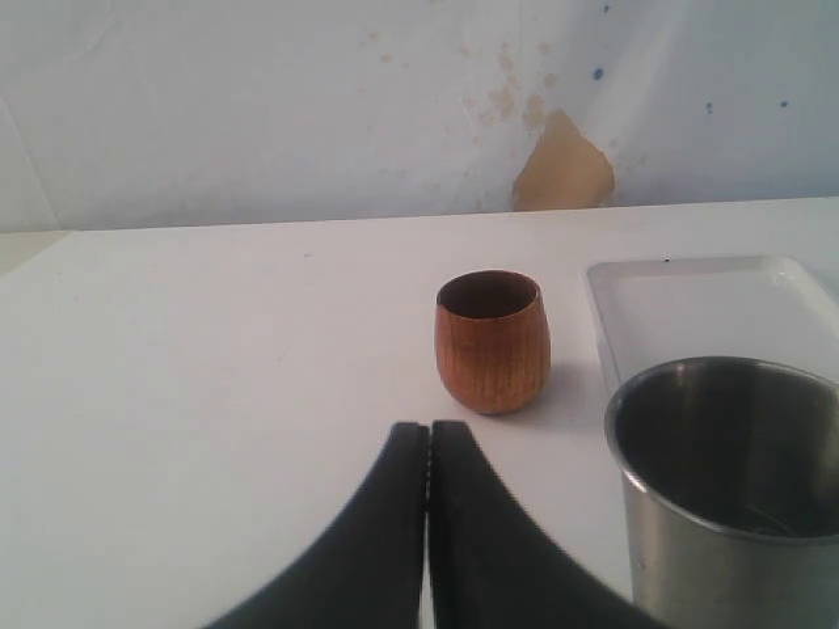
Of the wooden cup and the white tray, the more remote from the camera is the white tray.
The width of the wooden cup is 0.071 meters.
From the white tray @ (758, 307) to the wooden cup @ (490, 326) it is 0.243 meters.
